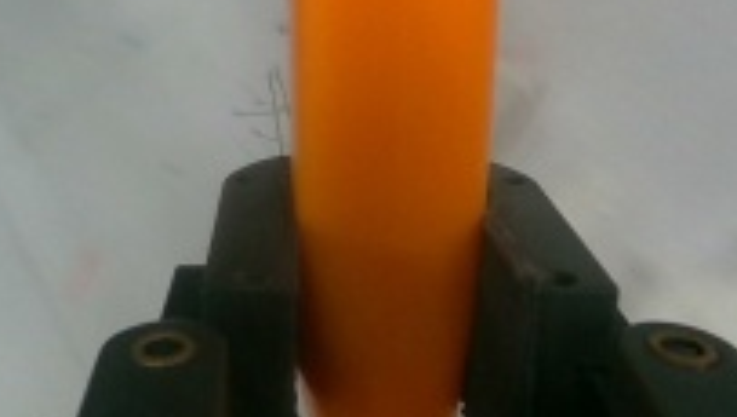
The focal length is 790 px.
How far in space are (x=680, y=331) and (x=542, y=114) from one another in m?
0.09

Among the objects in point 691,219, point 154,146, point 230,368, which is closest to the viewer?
point 230,368

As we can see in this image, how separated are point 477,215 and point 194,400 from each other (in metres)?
0.04

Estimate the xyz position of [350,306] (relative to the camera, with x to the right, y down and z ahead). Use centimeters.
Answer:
(-0.2, 1.1, 9.0)

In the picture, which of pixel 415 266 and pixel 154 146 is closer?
pixel 415 266

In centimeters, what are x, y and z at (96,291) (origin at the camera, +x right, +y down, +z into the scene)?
(-6.1, 1.9, 17.4)

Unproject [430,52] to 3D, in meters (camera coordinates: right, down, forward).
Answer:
(0.006, -0.017, 0.084)

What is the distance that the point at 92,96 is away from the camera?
18.6 centimetres

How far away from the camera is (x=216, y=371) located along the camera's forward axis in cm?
6.8

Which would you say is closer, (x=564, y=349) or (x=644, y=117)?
(x=564, y=349)

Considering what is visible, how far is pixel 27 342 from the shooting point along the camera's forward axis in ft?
0.58

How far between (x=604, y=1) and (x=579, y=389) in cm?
10.1

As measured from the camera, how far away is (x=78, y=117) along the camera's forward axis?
7.33 inches

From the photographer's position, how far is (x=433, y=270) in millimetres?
90

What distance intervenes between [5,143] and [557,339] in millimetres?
159

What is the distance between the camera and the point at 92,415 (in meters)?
0.06

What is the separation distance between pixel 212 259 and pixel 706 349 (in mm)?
48

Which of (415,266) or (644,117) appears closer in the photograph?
(415,266)

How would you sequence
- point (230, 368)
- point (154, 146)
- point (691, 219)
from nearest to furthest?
point (230, 368) < point (691, 219) < point (154, 146)

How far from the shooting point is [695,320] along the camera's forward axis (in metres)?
0.14

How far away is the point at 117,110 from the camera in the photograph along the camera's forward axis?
7.23 inches

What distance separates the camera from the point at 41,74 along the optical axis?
0.629 ft
